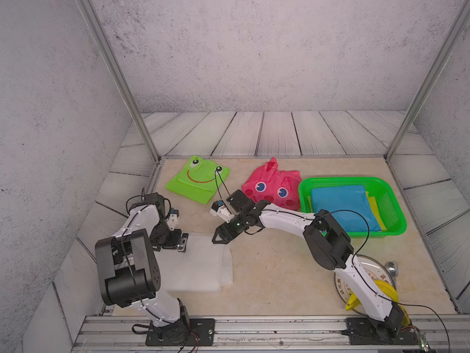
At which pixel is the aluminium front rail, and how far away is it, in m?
(238, 337), 0.739 m
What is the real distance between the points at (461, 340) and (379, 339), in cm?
25.1
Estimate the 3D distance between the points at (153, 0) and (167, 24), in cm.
7.2
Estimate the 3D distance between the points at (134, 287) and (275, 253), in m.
0.551
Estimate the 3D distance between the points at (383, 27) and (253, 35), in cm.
44.0
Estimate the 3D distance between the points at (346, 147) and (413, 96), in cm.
35.1
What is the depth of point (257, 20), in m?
0.815
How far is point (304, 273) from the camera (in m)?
0.868
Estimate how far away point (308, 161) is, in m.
1.233
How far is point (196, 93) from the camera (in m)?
1.011
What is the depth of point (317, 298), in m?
0.815
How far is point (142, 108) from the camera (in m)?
1.061
